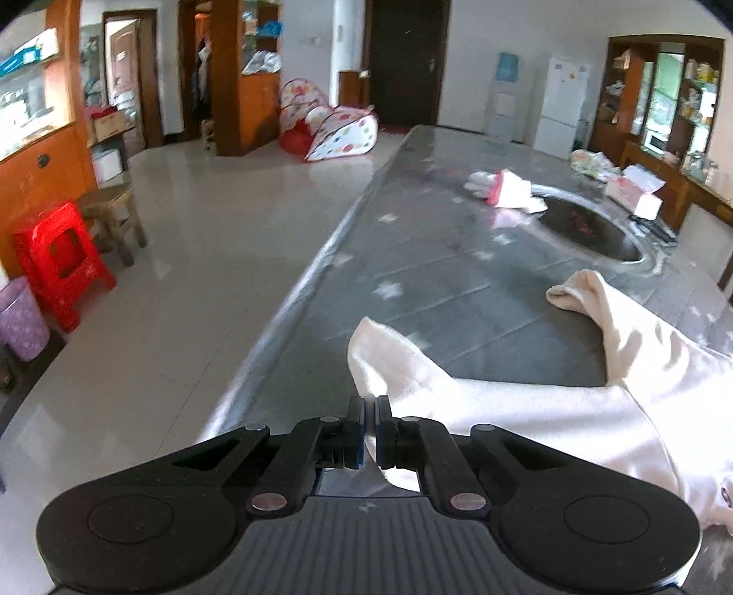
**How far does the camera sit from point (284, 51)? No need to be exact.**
9 feet

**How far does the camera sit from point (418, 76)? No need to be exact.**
11 feet

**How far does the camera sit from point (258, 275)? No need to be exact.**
5 feet

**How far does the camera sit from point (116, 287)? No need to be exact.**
4 feet

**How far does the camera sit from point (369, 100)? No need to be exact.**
12 feet

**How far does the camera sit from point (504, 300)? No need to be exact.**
1 foot

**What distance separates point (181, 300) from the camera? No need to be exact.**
4 feet

